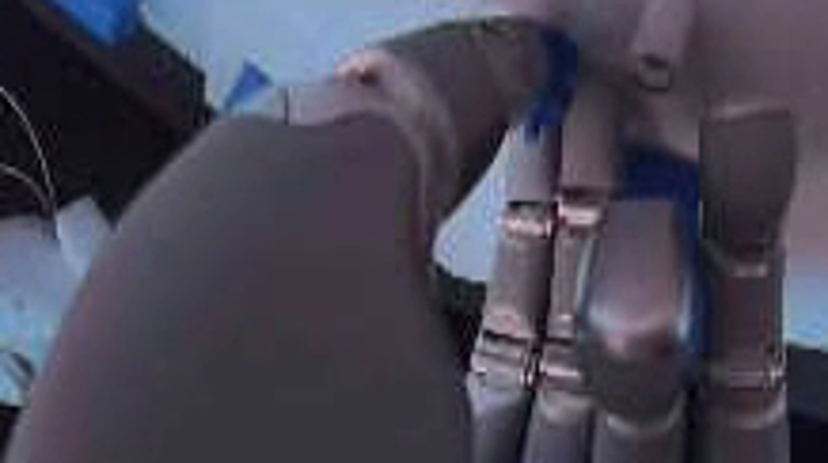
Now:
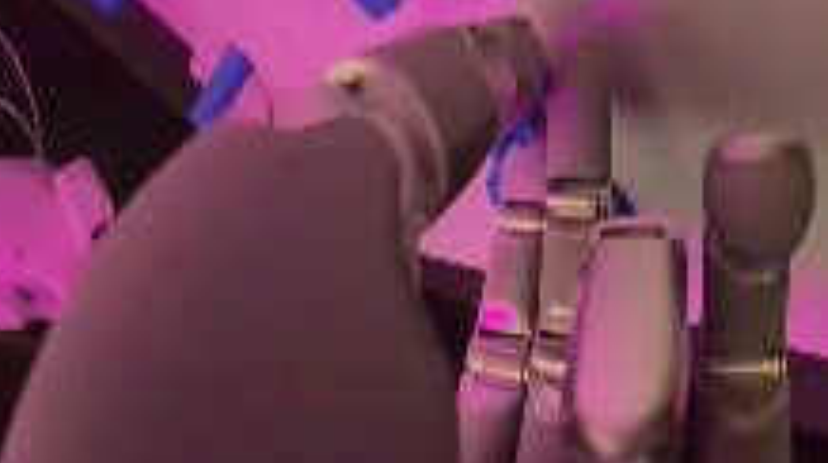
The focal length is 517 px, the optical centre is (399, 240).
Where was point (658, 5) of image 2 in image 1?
out of view
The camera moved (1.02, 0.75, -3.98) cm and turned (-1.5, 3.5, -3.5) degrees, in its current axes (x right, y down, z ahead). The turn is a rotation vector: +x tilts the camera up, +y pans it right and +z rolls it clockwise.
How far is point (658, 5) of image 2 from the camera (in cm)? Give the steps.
Same point in image 1: out of view, so can't triangulate
Estimated depth ≈ 10.0 cm
